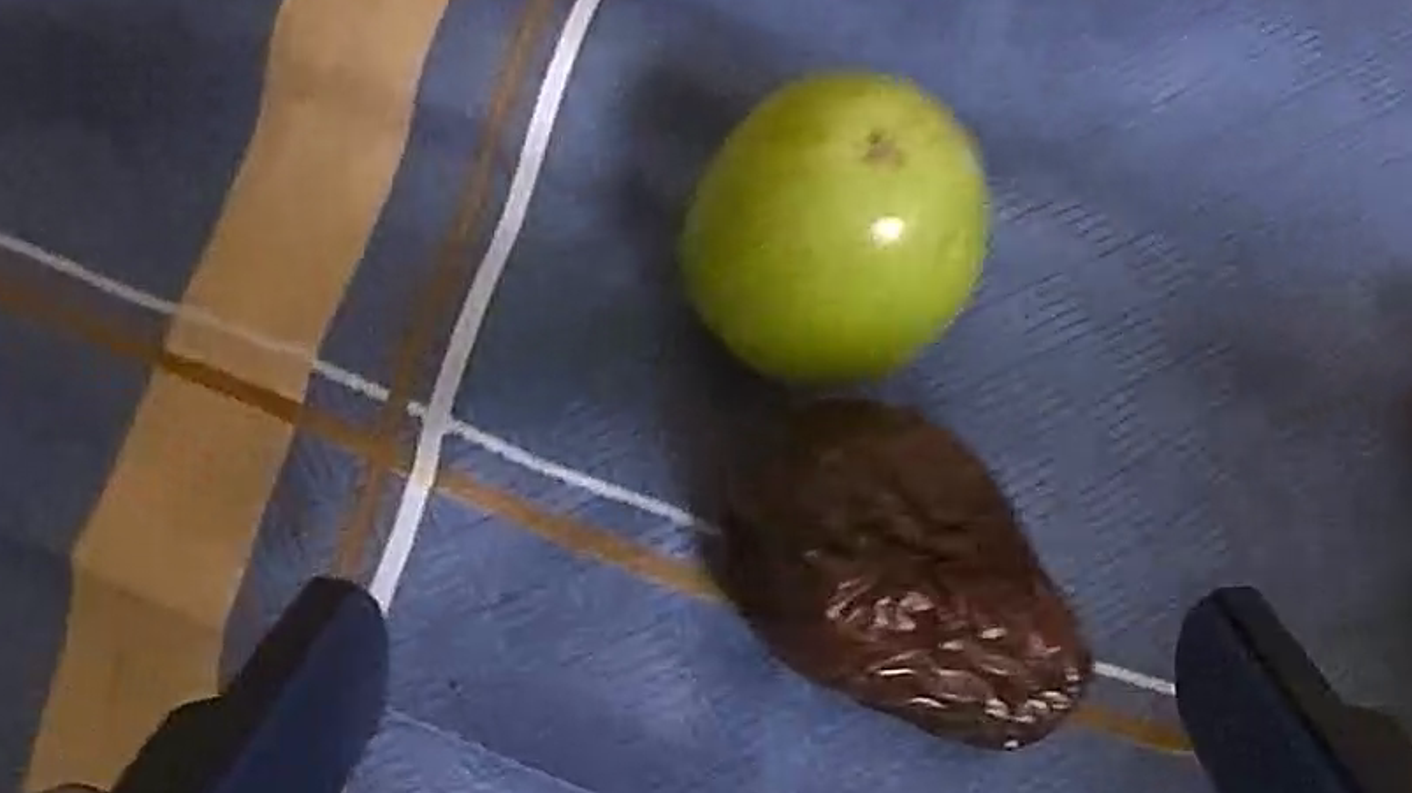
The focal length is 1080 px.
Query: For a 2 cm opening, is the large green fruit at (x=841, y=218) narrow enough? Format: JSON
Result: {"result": false}
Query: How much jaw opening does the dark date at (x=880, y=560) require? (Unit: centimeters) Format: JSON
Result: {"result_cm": 3.3}
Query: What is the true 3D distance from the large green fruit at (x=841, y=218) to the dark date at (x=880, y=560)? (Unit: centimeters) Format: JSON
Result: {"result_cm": 4.1}
